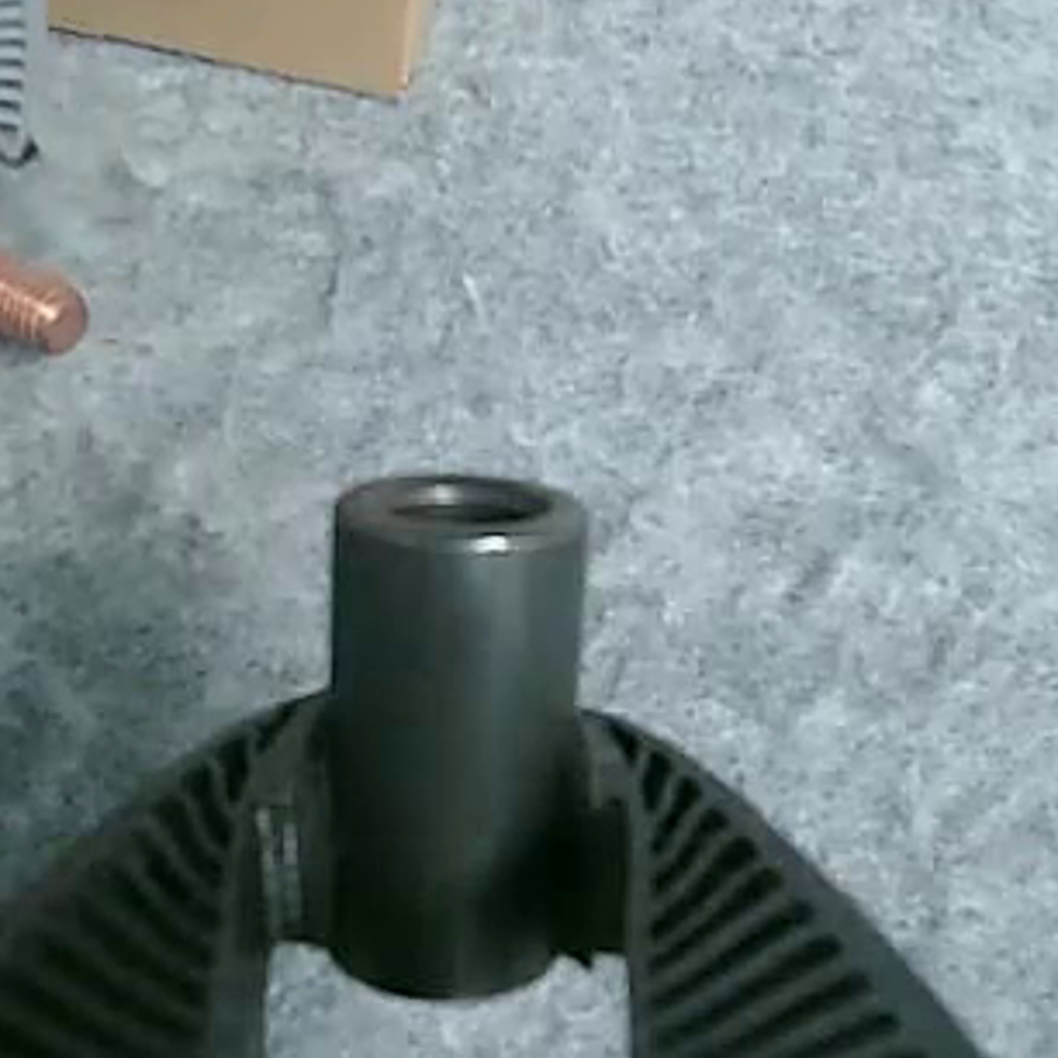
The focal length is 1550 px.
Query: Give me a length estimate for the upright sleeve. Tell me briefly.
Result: 3.9 centimeters, roughly.
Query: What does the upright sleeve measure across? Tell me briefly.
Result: 1.8 centimeters, roughly.
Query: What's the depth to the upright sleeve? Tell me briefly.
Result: Around 11.0 centimeters.
